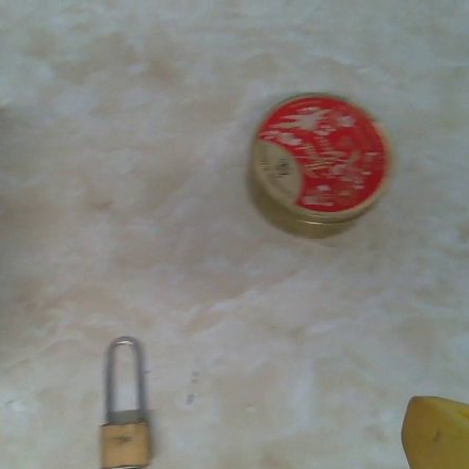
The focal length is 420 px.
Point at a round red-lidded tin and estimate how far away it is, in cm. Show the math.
Location: (320, 163)
Opposite edges: (271, 109), (369, 207)
Span in the image = √((369 − 271)² + (207 − 109)²) = 139 px
True span ≈ 9.6 cm
Depth = focal length × true span / span in the image = 420 × 9.6 / 139 = 29.0 cm
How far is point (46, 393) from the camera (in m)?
0.28
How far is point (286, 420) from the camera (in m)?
0.27
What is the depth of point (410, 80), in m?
0.35
